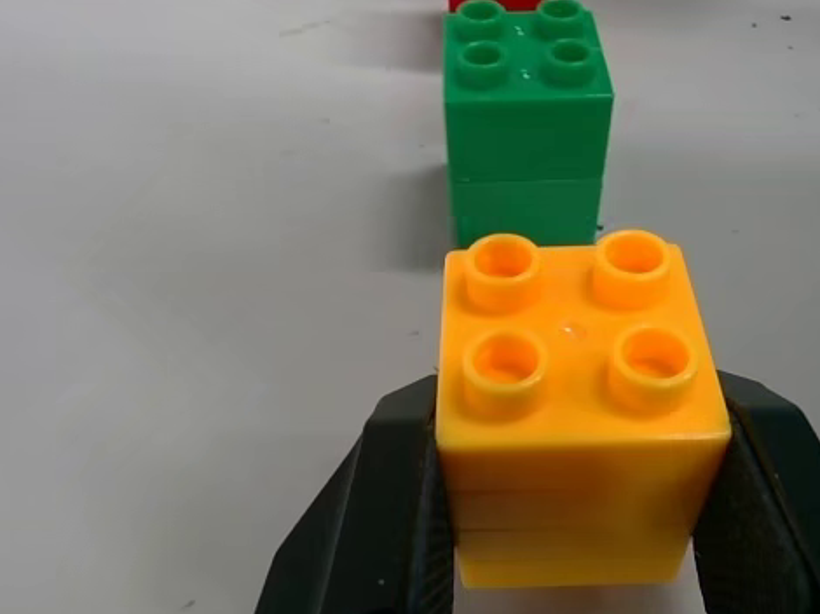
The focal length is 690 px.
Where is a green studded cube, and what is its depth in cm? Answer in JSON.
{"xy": [527, 81], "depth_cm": 12.8}
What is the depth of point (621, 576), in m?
0.096
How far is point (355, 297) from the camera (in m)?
0.141
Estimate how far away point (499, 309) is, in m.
0.086
